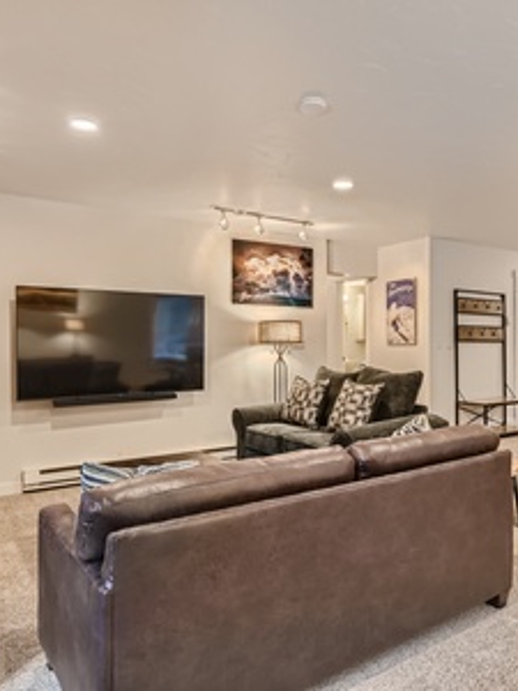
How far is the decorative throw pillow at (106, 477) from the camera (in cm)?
185.3
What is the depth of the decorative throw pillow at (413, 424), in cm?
268.9
